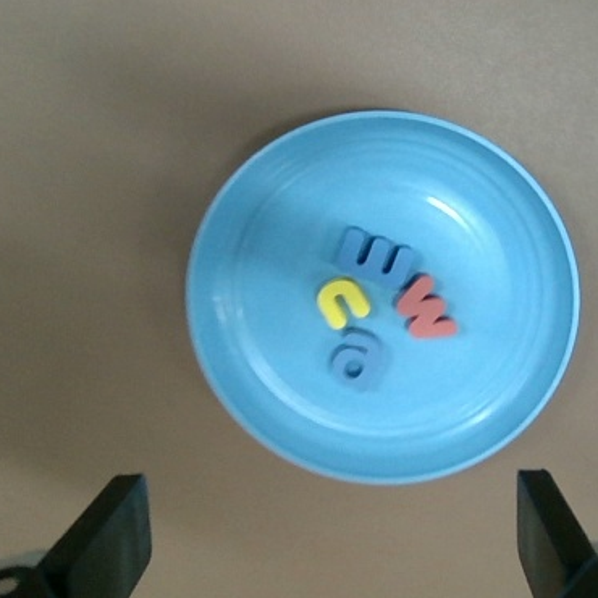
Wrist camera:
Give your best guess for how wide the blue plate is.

19.5cm

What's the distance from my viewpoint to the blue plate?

34.3cm

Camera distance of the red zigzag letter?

32.6cm

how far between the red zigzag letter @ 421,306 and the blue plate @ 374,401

6.1cm

